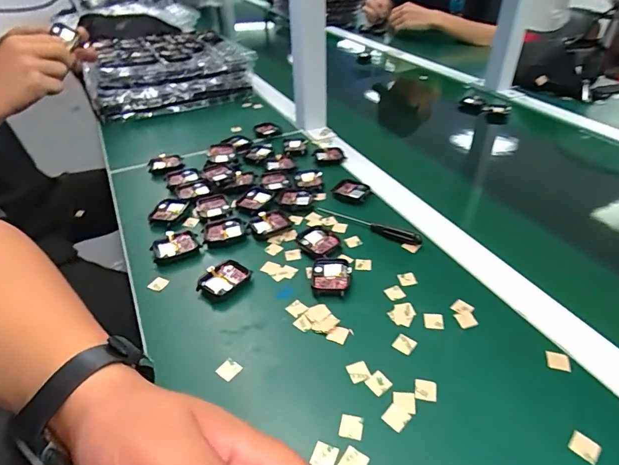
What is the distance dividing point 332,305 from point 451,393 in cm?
12.5

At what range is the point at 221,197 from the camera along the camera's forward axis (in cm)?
50.1

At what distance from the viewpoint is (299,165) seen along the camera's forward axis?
1.874 feet

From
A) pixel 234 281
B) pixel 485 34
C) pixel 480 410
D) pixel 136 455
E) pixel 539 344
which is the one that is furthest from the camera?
pixel 485 34

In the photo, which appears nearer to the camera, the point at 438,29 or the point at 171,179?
the point at 171,179

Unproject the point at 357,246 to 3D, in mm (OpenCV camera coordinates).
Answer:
(53, 15, 429)

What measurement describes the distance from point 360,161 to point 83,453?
467 mm

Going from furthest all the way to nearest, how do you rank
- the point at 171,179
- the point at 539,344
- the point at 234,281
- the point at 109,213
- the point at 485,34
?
1. the point at 485,34
2. the point at 109,213
3. the point at 171,179
4. the point at 234,281
5. the point at 539,344

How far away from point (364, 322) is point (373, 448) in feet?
0.344

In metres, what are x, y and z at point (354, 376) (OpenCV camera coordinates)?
(0.035, 0.111, 0.304)

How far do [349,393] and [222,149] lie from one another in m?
0.405

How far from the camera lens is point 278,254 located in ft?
1.387

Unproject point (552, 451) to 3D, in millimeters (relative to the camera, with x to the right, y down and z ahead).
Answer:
(161, 145, 250)

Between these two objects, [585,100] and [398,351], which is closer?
[398,351]

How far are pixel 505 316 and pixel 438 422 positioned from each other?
123mm

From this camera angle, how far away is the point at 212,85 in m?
0.767

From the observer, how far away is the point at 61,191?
0.929m

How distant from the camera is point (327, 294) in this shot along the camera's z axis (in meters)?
0.367

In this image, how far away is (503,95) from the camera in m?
0.780

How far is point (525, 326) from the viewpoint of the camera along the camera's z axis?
0.329 m

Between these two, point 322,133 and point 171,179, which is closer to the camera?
point 171,179

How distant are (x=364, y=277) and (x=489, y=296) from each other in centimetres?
11.8

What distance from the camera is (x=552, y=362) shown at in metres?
0.299
